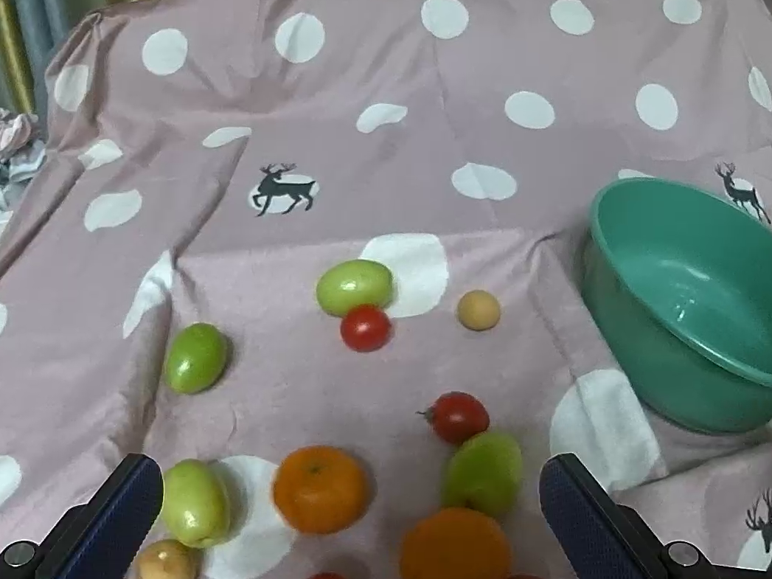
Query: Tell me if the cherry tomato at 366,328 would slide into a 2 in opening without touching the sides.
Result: Yes
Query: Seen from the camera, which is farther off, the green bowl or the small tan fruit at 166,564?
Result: green bowl
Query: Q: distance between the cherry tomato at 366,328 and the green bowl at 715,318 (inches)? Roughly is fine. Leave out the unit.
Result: 11
